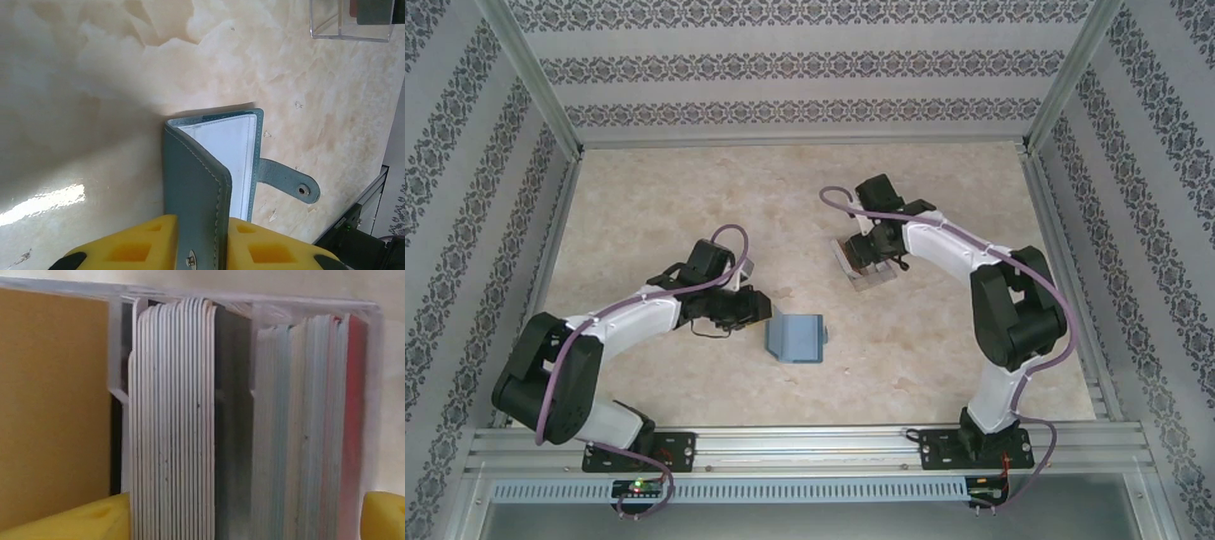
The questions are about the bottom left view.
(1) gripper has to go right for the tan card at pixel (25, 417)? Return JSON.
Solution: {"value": false}
